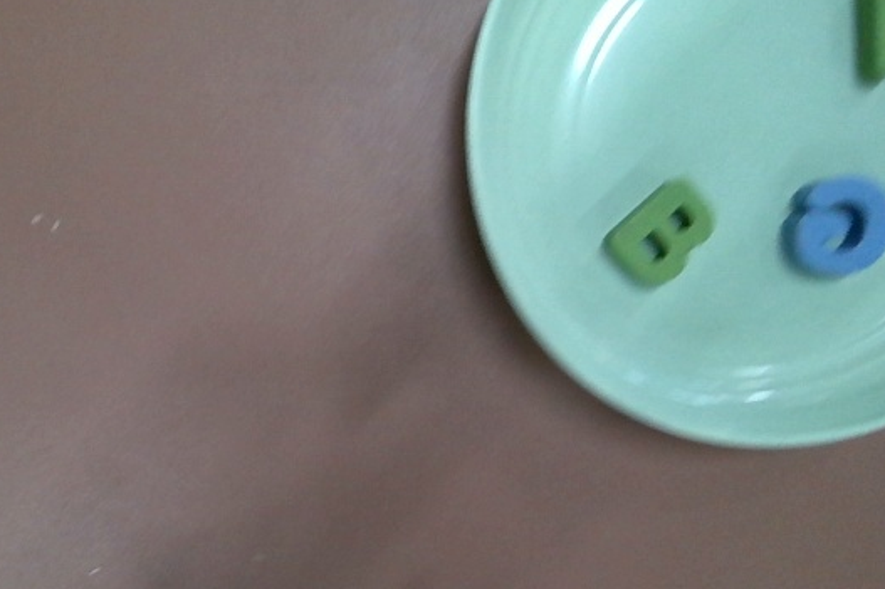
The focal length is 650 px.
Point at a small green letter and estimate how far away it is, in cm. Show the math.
Position in the image: (652, 244)
Edges: (625, 269), (702, 201)
Size in pixels = √((702 − 625)² + (269 − 201)²) = 103 px
Actual size ≈ 3.2 cm
Distance from the camera = focal length × actual size ÷ size in pixels = 650 × 3.2 ÷ 103 = 20.2 cm
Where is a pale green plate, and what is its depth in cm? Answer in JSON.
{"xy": [615, 89], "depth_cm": 21.0}
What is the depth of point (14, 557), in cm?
24.9
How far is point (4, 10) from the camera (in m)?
0.214
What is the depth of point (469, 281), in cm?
22.5
